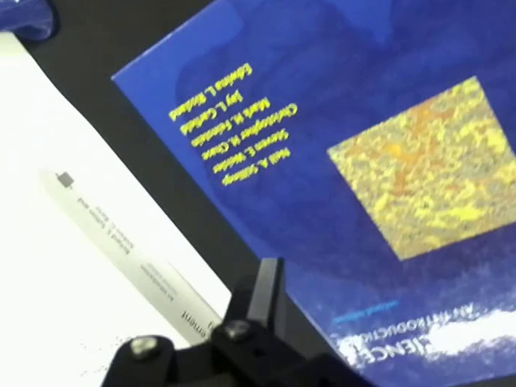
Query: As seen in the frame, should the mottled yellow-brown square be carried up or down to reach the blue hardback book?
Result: up
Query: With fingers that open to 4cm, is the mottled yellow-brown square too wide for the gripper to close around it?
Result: yes
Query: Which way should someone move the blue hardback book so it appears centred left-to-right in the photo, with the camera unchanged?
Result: left
